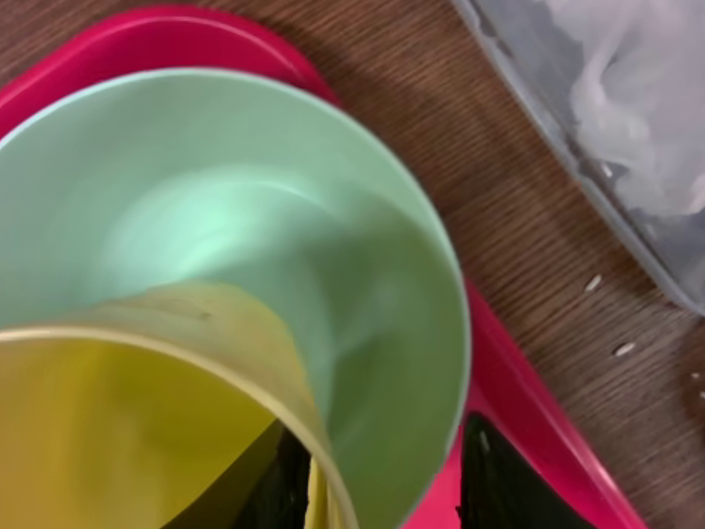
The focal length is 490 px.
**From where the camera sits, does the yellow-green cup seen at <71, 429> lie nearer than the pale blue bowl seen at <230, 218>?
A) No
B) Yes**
B

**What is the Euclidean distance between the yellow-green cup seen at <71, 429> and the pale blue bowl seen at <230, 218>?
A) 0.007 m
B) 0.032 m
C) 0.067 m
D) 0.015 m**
C

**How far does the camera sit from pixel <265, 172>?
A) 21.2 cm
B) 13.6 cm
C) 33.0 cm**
B

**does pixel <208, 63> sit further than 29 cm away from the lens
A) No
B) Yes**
A

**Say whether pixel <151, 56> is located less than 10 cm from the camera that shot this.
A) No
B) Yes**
A

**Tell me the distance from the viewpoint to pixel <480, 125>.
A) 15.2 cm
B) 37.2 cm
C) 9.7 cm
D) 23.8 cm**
A

